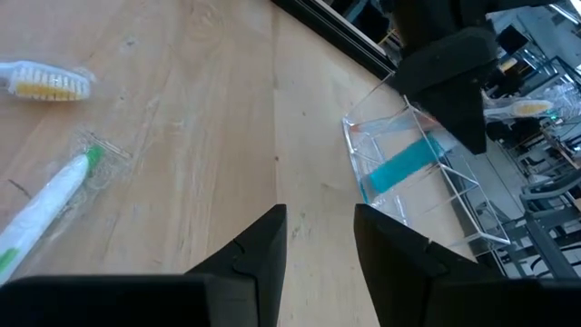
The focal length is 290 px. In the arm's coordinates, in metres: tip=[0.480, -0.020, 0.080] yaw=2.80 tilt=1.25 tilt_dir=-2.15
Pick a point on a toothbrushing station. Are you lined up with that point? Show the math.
Toothbrushing station: pixel (413, 168)
Spot straight below the gripper: (227, 289)
Error right in the image ≈ 0.124 m
Error up in the image ≈ 0.112 m
Image right, in the arm's axes = (cos(yaw), sin(yaw)) = (cos(2.80), sin(2.80)) = (-0.942, 0.335)
Image up, in the arm's axes = (-sin(yaw), cos(yaw)) = (-0.335, -0.942)
Move = error right × image right + error up × image up = 0.124 × (-0.942, 0.335) + 0.112 × (-0.335, -0.942) = (-0.154, -0.064) m
New position = tip + move = (0.480, -0.020) + (-0.154, -0.064) = (0.326, -0.084) m
Distance to move = √((-0.154)² + (-0.064)²) = 0.167 m
Lined up (within 0.02 m)? 0.167 ≥ 0.02, so no
